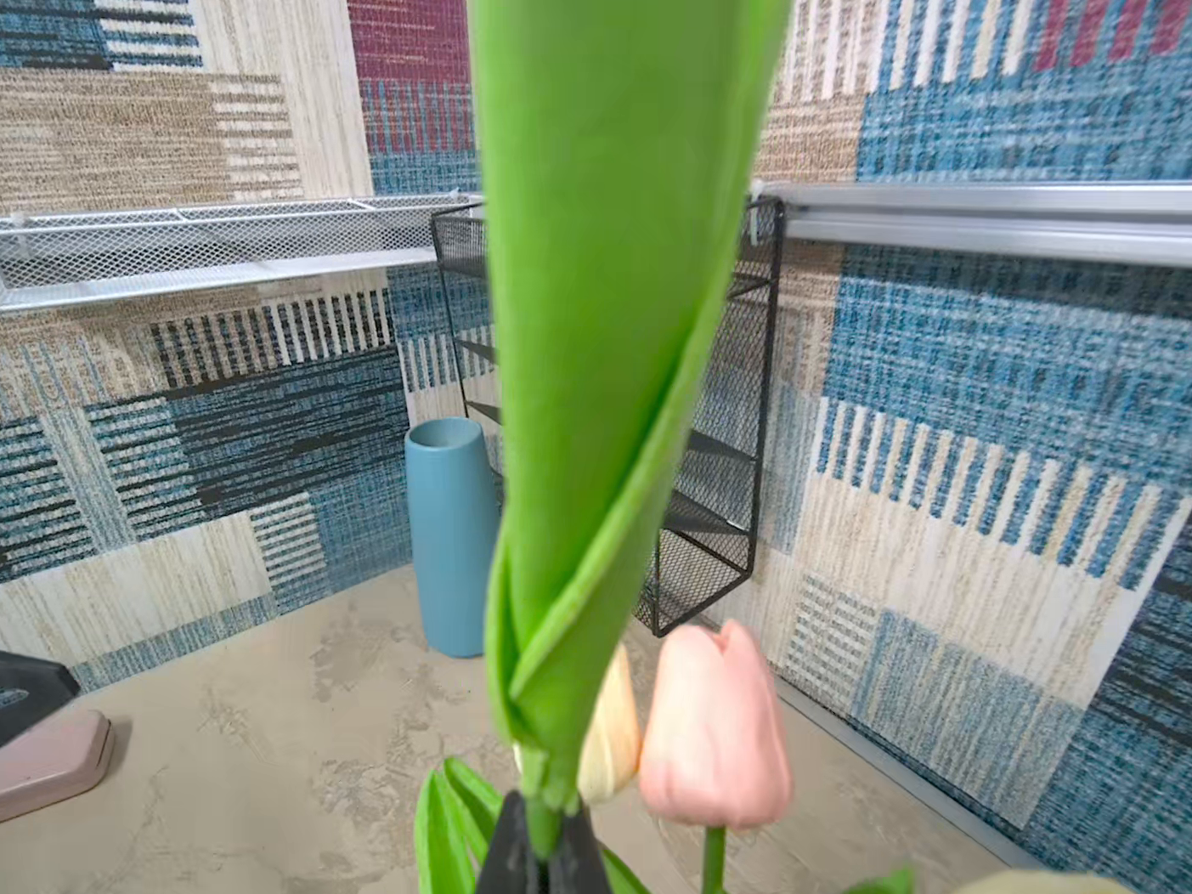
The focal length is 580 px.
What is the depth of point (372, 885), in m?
0.402
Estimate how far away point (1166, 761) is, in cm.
34.2
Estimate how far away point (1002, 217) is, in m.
0.296
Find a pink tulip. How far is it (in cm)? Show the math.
Location: (714, 733)
Edge pixels: (645, 734), (782, 721)
Size in pixels = √((782 − 645)² + (734 − 721)²) = 138 px
Real size ≈ 3.1 cm
Distance from the camera = focal length × real size ÷ size in pixels = 580 × 3.1 ÷ 138 = 13.0 cm
